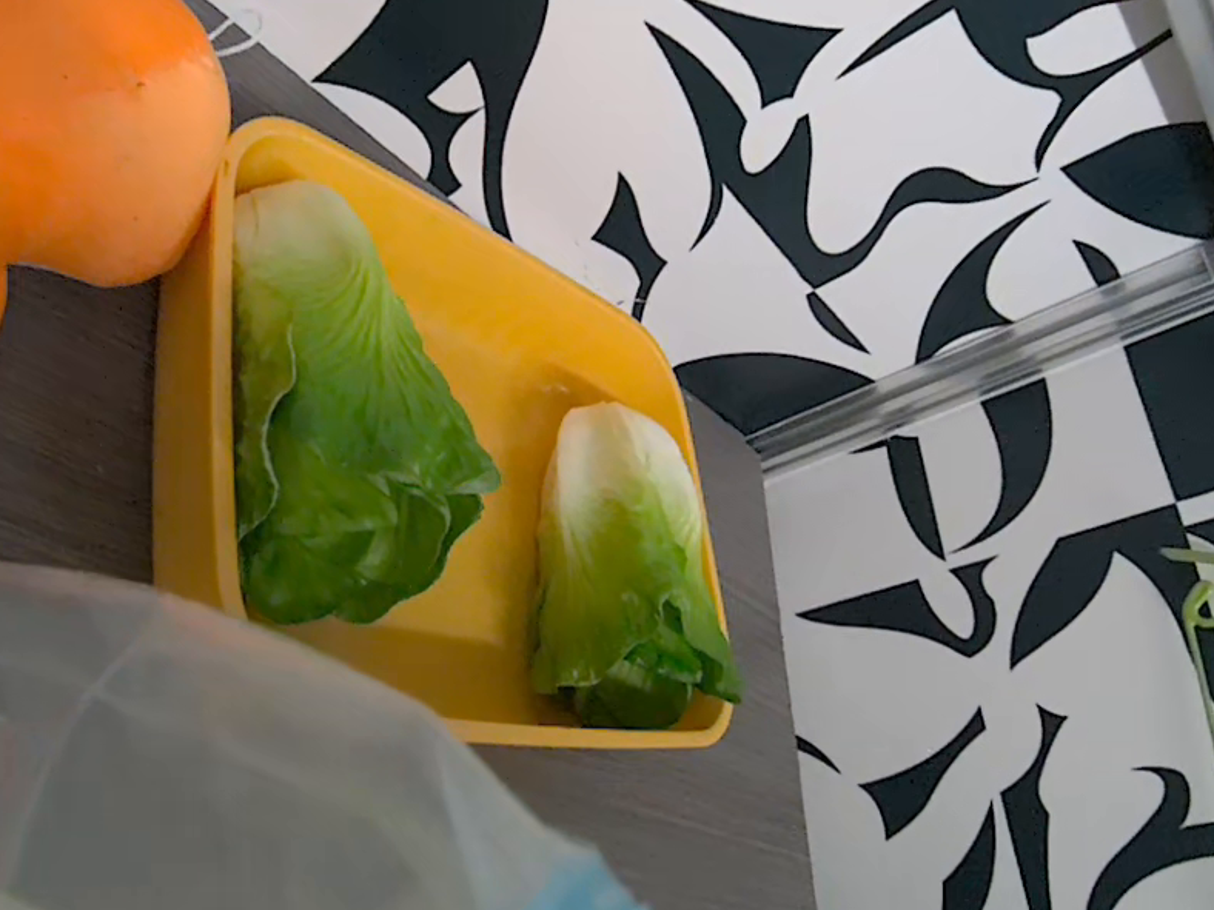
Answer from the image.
Question: need width of the smaller cabbage at (635, 650)
Give it in m. Reply in plain English.
Answer: The smaller cabbage at (635, 650) is roughly 0.09 meters across.

Question: Figure out the length of the smaller cabbage at (635, 650). Give it in m. Reply in plain English.
Answer: The longest side of the smaller cabbage at (635, 650) is approximately 0.17 meters.

Question: what's the real distance the yellow tray at (532, 348) to the smaller cabbage at (635, 650)
Give it in m. Reply in plain English.
Answer: Between the yellow tray at (532, 348) and the smaller cabbage at (635, 650), the distance is 0.19 meters.

Question: distance from camera to the yellow tray at (532, 348)? Give it in m. Reply in plain English.
Answer: The yellow tray at (532, 348) sits 0.62 meters from the camera.

